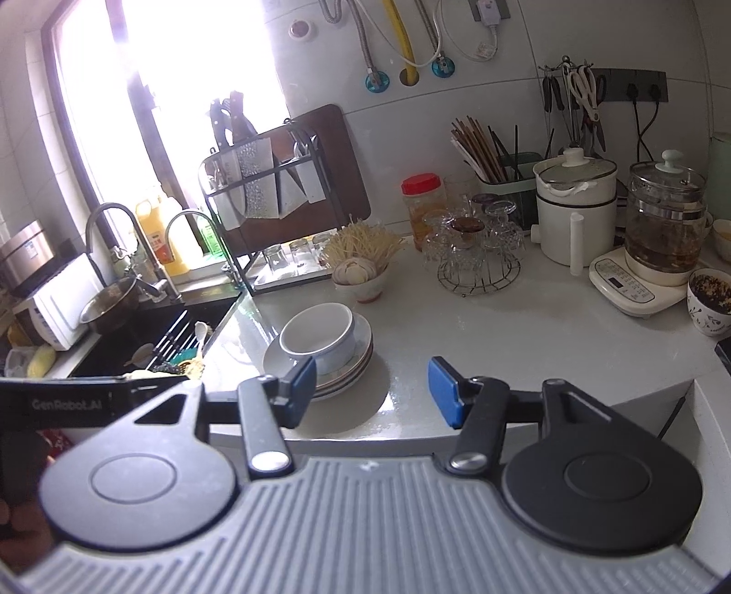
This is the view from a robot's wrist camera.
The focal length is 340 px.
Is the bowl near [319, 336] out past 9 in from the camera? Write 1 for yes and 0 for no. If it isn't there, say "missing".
1

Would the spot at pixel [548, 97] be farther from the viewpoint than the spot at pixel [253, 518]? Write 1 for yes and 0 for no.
1

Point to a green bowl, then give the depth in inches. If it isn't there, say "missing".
missing

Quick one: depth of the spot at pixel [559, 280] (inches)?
I'd estimate 22.5 in.

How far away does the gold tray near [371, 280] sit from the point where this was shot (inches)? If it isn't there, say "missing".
missing

